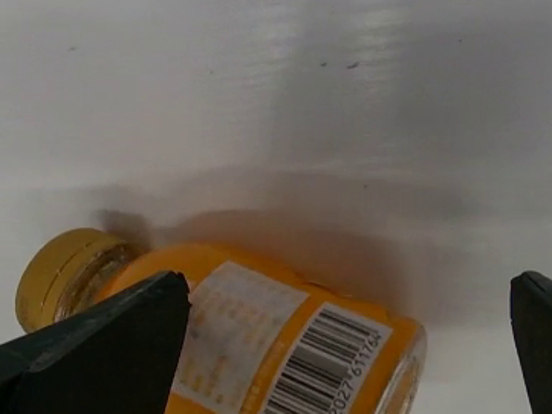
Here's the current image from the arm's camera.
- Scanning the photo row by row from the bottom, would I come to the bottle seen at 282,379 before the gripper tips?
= yes
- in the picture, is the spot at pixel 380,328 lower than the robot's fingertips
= yes
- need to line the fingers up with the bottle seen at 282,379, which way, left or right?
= left
